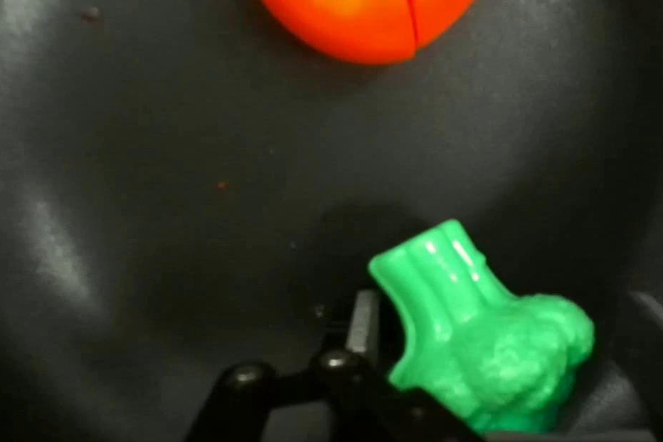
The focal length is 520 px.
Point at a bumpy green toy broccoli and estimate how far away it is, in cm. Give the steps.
Position in the image: (499, 346)
Edges: (370, 264), (563, 400)
Apparent size = sqrt((563 - 370)^2 + (400 - 264)^2) = 236 px
True size ≈ 6.5 cm
Distance from the camera = focal length * true size / apparent size = 520 * 6.5 / 236 = 14.3 cm
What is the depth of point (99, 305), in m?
0.150
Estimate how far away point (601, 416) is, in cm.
16.6
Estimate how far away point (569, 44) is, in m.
0.151
